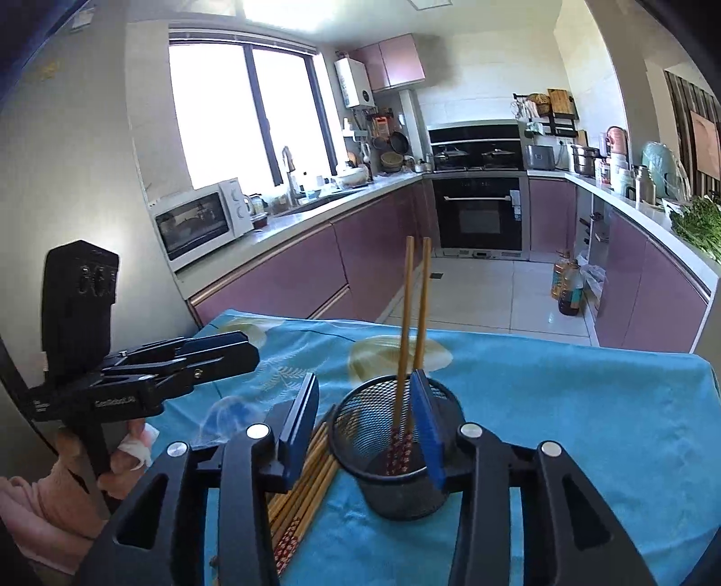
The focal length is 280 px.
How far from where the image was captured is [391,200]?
174.0 cm

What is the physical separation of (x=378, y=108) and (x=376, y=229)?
1.807 meters

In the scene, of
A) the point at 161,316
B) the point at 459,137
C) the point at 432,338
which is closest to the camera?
the point at 432,338

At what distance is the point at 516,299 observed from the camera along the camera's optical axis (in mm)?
1673

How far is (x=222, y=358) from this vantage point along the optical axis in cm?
14.2

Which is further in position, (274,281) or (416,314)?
(416,314)

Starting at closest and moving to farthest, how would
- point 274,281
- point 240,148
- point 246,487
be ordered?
1. point 246,487
2. point 274,281
3. point 240,148

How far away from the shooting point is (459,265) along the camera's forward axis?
2264 millimetres

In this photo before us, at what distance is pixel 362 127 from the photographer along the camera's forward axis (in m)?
2.183

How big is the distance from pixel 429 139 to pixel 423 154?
18.4 cm

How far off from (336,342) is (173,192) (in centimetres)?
117.9

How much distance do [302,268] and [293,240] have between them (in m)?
0.118

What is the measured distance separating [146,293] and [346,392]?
0.492 meters

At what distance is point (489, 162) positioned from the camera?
189.8cm

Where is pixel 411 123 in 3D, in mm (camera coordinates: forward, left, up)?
(2302, -492, 1910)

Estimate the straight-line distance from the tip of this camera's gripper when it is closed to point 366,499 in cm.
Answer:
13.2

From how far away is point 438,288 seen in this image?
2.011 m

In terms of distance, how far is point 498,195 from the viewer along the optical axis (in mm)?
1914

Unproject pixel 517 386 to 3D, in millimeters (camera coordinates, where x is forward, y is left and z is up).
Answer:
(262, -170, -81)

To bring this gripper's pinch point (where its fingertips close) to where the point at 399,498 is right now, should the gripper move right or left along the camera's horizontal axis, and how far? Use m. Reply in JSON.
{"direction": "right", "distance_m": 0.023}

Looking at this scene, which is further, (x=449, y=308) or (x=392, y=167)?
(x=392, y=167)

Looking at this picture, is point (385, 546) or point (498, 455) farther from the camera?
point (385, 546)

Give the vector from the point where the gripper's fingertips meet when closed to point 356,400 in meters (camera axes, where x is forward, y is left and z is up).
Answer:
(0.065, 0.006, -0.027)

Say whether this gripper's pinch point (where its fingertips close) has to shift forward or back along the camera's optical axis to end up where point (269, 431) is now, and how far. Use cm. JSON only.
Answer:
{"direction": "back", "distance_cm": 5.6}

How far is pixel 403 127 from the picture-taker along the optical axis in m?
2.375

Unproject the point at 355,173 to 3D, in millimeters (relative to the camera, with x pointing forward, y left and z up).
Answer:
(1978, 53, 1089)

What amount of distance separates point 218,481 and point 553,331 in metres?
1.694
